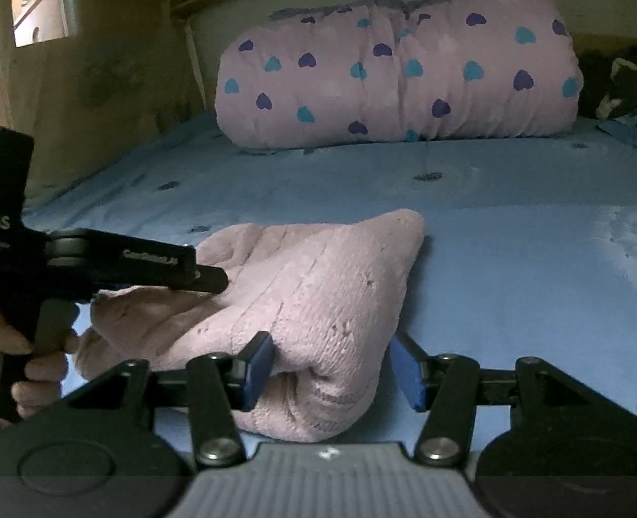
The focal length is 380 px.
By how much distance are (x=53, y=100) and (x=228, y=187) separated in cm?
75.6

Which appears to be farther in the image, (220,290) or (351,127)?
(351,127)

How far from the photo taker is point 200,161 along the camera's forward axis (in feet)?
3.398

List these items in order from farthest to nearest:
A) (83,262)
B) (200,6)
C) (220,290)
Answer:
(200,6) → (220,290) → (83,262)

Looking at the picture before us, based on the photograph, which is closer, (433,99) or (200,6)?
(433,99)

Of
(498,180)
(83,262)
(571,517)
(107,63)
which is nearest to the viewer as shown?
(571,517)

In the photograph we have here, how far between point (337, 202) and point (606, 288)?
0.378 metres

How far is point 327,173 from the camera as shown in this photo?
673mm

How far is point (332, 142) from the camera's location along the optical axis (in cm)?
83.4

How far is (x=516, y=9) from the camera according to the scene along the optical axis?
558 millimetres

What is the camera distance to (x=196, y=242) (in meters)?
0.485

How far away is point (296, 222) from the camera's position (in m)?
0.491

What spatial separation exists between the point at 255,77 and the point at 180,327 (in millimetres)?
768

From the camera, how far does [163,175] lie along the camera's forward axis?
37.54 inches

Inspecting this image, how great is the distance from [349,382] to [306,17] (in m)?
0.939

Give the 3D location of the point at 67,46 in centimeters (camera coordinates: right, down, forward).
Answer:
(-82.6, -68.0, 87.6)

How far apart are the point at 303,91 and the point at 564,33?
22.86 inches

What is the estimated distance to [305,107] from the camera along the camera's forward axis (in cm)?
78.7

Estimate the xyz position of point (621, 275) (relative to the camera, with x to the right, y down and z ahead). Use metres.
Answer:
(0.252, 0.015, 0.240)

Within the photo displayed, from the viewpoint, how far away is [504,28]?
0.568 meters

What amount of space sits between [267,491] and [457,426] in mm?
37

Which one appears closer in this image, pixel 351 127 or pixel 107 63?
pixel 351 127

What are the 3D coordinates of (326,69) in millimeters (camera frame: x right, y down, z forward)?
(15, -407, 738)
